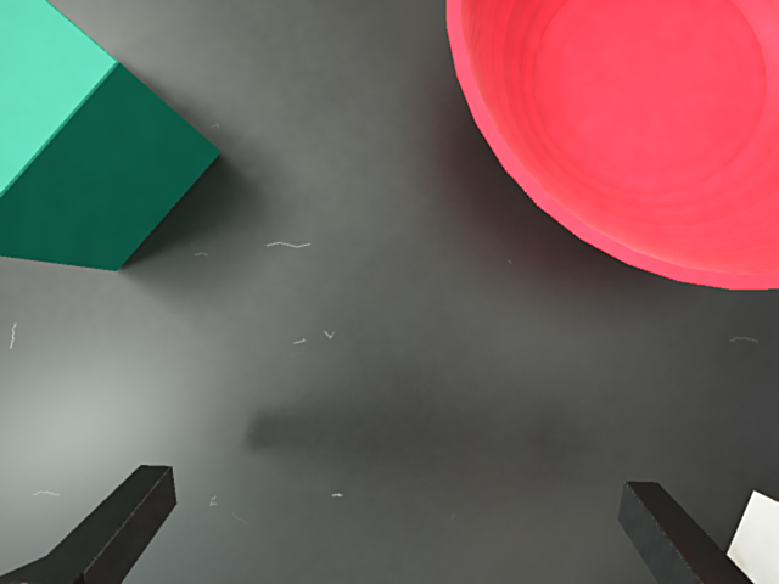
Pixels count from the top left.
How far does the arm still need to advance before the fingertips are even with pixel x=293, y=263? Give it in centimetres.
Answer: I'd say 3.9 centimetres.
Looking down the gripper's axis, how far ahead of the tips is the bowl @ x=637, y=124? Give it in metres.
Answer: I'd say 0.047 metres.
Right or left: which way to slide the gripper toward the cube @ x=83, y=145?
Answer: Left, as far as I can tell.
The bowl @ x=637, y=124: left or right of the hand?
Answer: The answer is right.
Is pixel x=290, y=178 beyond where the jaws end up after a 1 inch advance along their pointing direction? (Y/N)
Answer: Y
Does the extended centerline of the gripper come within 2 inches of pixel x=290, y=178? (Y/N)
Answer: N
